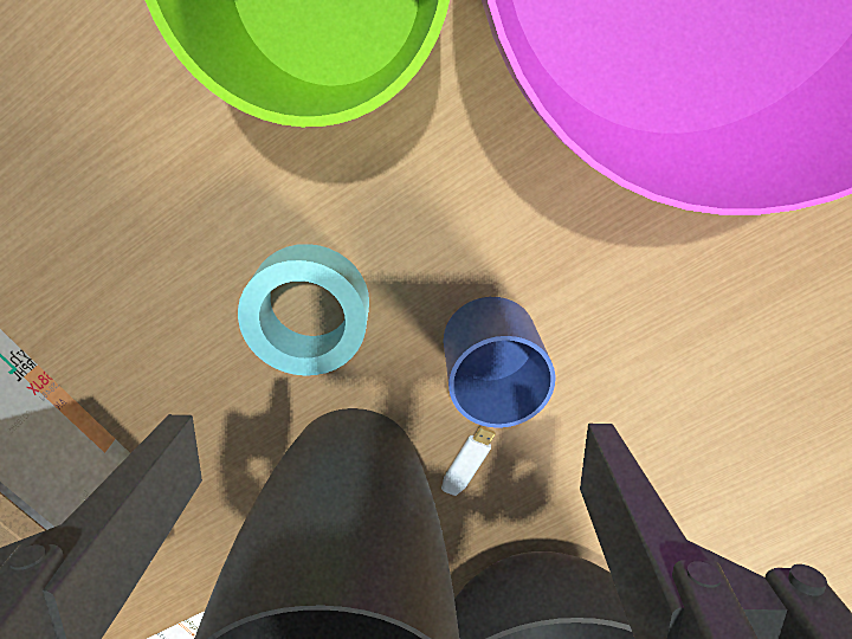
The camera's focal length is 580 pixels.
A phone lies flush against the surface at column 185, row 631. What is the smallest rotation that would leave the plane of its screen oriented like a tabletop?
About 0°
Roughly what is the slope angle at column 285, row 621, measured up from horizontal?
About 84°
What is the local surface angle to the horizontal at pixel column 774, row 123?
About 65°
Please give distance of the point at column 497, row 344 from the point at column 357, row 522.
About 9.5 cm
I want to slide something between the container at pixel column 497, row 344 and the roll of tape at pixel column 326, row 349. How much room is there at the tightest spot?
About 3.3 cm
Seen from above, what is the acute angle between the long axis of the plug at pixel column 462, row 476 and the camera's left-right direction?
About 64°
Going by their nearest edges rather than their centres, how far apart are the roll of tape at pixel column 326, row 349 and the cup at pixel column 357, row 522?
About 2.4 cm
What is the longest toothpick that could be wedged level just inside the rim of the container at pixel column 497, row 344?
About 3.6 cm
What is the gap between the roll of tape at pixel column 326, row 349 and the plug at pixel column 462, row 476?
About 7.0 cm
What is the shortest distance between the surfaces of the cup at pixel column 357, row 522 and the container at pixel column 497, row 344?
About 3.0 cm
